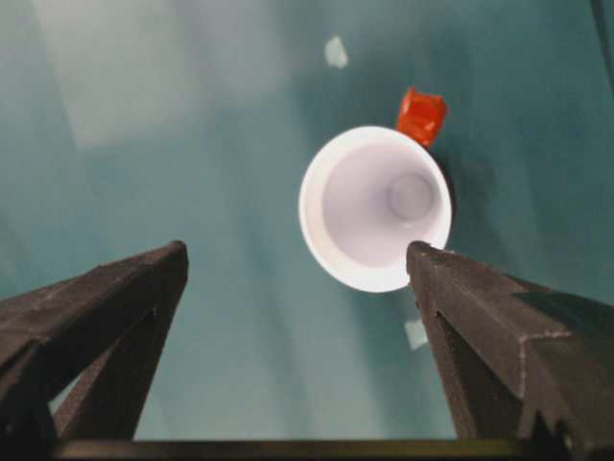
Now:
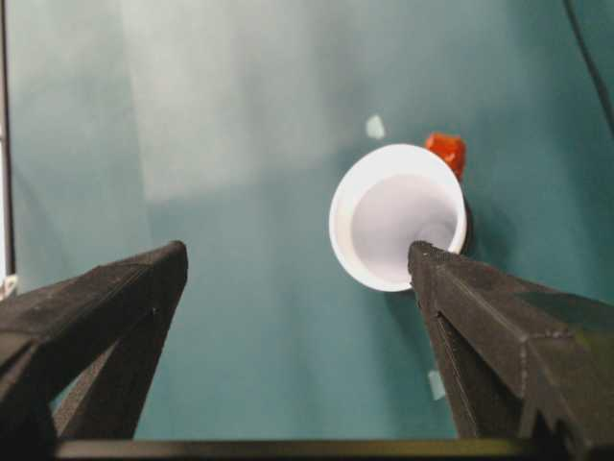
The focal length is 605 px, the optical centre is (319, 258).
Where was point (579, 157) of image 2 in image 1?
[567, 89]
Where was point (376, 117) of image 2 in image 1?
[337, 40]
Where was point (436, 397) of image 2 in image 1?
[412, 347]
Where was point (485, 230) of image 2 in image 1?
[462, 176]
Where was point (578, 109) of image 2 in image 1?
[570, 28]
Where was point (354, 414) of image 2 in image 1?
[333, 366]
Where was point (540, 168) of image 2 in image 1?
[523, 103]
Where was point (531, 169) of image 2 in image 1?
[514, 104]
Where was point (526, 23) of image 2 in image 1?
out of view
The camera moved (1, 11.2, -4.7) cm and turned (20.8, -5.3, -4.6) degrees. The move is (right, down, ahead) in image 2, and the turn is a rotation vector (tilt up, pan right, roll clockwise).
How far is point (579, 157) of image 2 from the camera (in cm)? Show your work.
In image 1: (567, 89)
Lens distortion: small
With the camera's turn undone = (567, 89) rotated by (-20.8, 5.3, 4.6) degrees = (632, 333)
Disparity in y = 333 - 157 = 176 px
Pixels from centre = 333 - 258 = 75 px
Depth = (focal length × move down - pixels from centre × move ahead) / disparity = (605 × 11.2 - 75 × (-4.7)) / 176 = (6776 - (-352.5)) / 176 = 7128.5 / 176 = 40.5 cm
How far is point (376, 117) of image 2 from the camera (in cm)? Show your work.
In image 1: (337, 40)
Lens distortion: small
With the camera's turn undone = (337, 40) rotated by (-20.8, 5.3, 4.6) degrees = (399, 272)
Disparity in y = 272 - 117 = 155 px
Pixels from centre = 272 - 258 = 14 px
Depth = (focal length × move down - pixels from centre × move ahead) / disparity = (605 × 11.2 - 14 × (-4.7)) / 155 = (6776 - (-65.8)) / 155 = 6841.8 / 155 = 44.1 cm
